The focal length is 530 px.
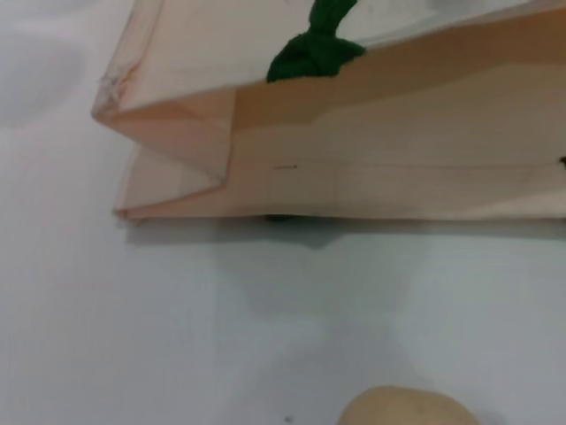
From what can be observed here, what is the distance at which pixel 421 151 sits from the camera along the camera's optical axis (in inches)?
10.78

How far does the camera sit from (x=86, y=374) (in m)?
0.219

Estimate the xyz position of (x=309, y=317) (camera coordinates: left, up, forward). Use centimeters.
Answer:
(-0.9, -4.5, 23.3)

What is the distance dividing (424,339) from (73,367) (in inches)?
5.73

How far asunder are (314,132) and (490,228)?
0.323 ft

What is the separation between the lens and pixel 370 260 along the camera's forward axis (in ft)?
0.816

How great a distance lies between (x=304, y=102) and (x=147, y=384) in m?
0.156

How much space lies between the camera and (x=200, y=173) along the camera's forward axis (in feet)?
0.821

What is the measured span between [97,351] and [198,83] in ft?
0.384

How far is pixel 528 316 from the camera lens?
0.774 ft

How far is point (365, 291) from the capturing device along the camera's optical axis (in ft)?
0.789

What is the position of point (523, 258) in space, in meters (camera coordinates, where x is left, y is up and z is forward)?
(-0.109, -0.021, 0.251)

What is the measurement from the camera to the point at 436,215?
25.7 centimetres

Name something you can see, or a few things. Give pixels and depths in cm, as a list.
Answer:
- pastry (398, 150): 27.4 cm

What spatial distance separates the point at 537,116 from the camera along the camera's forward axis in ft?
0.939
